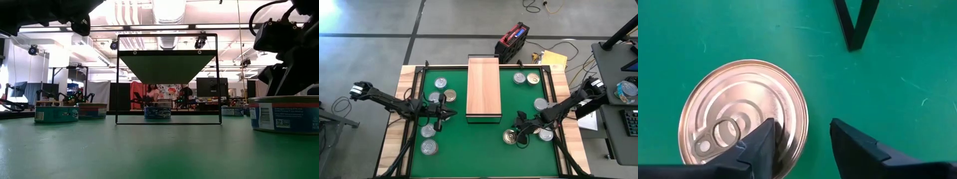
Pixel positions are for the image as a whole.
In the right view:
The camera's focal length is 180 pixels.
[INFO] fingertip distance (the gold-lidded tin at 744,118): 0.042 meters
